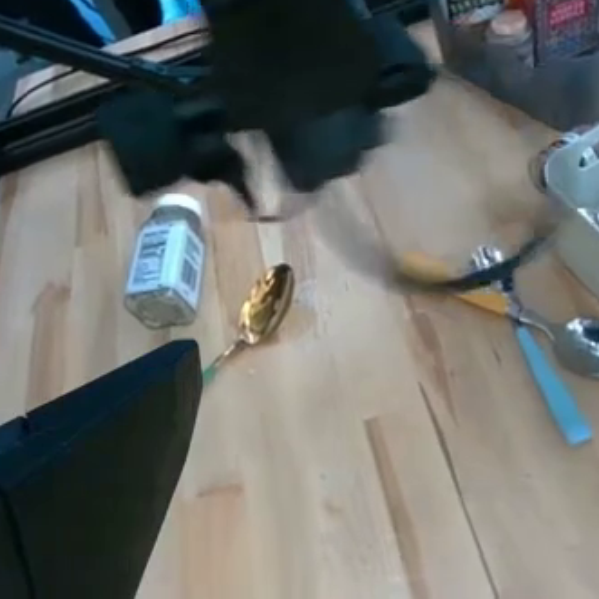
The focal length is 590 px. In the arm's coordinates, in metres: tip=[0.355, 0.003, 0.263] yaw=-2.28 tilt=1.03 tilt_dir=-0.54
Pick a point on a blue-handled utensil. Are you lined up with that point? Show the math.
Blue-handled utensil: at (551, 388)
Going straight down, the gripper lands at: (527, 593)
Offset right in the image: about 0.032 m
Offset up in the image: about 0.113 m
Image right, in the arm's axes = (cos(yaw), sin(yaw)) = (cos(-2.28), sin(-2.28)) = (-0.651, -0.759)
Image up, in the arm's axes = (-sin(yaw), cos(yaw)) = (0.759, -0.651)
Move = offset right * image right + offset up * image up = 0.032 * (-0.651, -0.759) + 0.113 * (0.759, -0.651) = (0.065, -0.098) m
Target = tip + move = (0.355, 0.003) + (0.065, -0.098) = (0.420, -0.095) m
Distance to move = sqrt(0.065^2 + (-0.098)^2) = 0.118 m
Lined up (within 0.02 m)? 0.118 >= 0.02, so no
